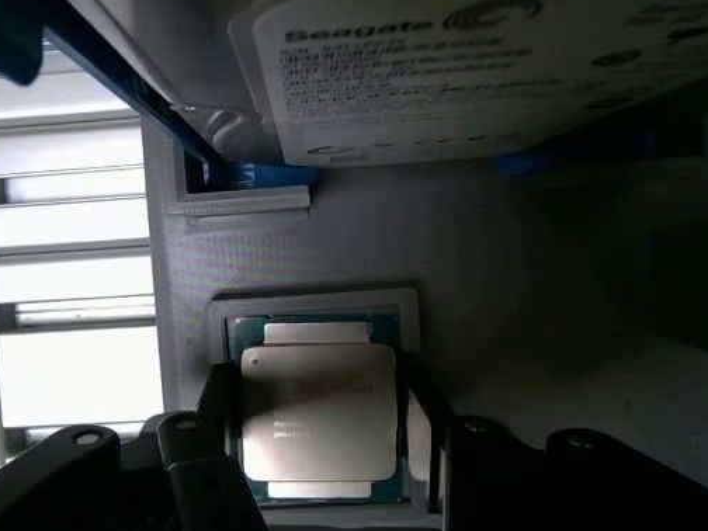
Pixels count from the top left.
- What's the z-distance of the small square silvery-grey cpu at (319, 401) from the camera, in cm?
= 14.5
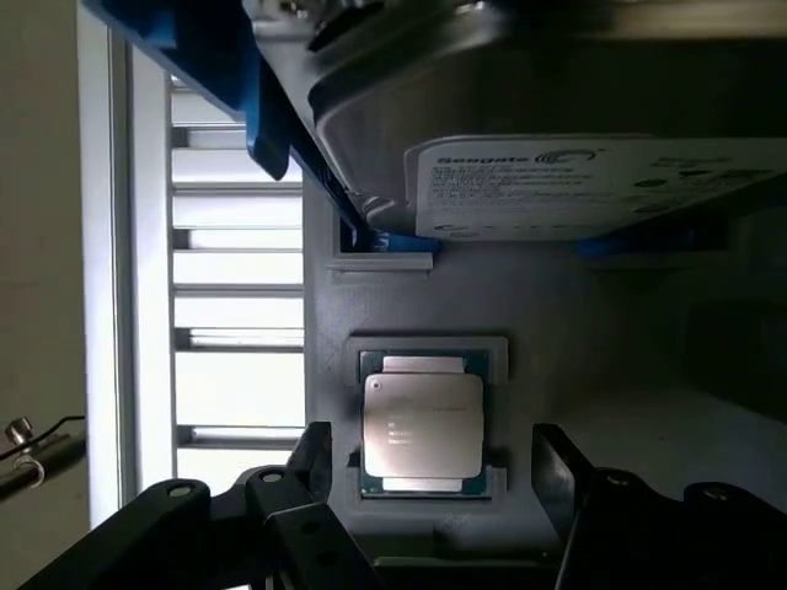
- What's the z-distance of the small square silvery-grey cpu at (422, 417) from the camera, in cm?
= 17.0
